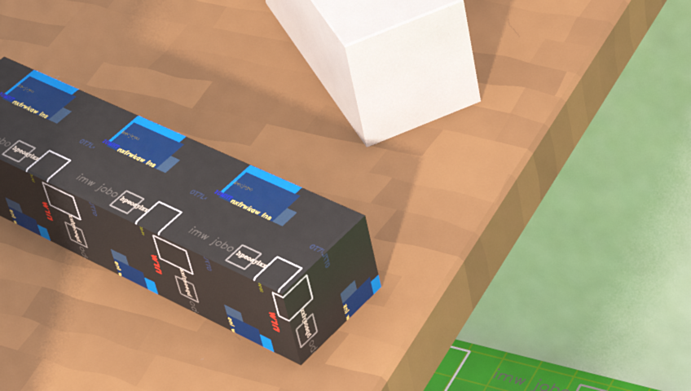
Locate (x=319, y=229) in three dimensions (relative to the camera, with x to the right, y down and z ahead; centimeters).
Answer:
(-0.9, 1.2, 84.1)

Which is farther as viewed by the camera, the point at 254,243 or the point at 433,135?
the point at 433,135

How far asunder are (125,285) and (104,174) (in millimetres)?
44

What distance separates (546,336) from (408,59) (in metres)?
1.21

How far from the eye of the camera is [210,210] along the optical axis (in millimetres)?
859

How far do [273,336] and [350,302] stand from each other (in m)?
0.03

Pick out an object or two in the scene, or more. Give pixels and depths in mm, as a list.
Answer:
- box [180, 216]: 859 mm

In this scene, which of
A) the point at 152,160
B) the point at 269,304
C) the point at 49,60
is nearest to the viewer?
the point at 269,304

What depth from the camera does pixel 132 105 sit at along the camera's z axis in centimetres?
97.5

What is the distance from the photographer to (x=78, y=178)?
0.89 metres

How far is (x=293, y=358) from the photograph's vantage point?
2.770ft

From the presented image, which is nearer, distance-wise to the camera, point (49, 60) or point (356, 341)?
point (356, 341)

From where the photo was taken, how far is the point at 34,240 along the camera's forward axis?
3.023 ft

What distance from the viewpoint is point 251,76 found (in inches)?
38.40

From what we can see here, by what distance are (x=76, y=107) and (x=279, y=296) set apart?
143mm

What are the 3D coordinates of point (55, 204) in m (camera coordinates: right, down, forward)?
(-0.110, 0.004, 0.895)

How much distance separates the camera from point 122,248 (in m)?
0.88

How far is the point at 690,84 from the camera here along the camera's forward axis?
5.936 ft
